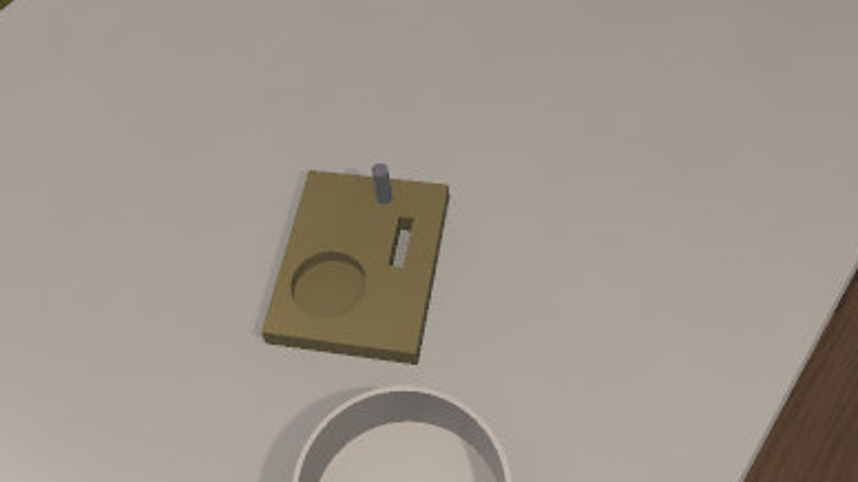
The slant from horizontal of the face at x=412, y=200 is 0 deg.
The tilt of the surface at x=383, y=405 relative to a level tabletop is 88 deg.
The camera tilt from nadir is 32 deg.
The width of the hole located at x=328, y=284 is 45 mm.
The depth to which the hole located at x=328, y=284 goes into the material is 11 mm.
